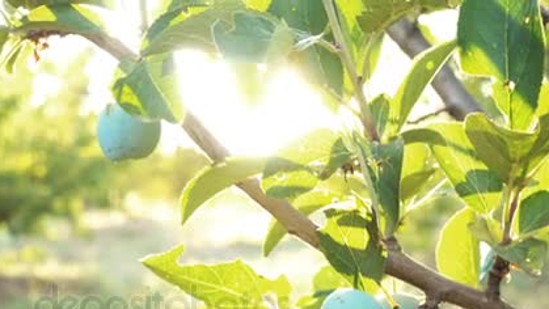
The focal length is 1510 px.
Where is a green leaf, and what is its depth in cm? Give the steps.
Location: (227, 287)
Opposite edges: (143, 259), (286, 307)
Size in pixels = sqrt((286 - 143)^2 + (307 - 259)^2) = 151 px
True size: about 6.5 cm
Distance from the camera = focal length * true size / size in pixels = 1510 * 6.5 / 151 = 65.0 cm
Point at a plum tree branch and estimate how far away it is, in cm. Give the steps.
Location: (444, 75)
Opposite edges: (396, 22), (469, 113)
Size in pixels = sqrt((469 - 396)^2 + (113 - 22)^2) = 117 px
True size: about 6.9 cm
Distance from the camera = focal length * true size / size in pixels = 1510 * 6.9 / 117 = 89.1 cm
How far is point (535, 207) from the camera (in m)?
0.64
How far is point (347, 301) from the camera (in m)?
0.62
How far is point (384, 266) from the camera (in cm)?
63.5
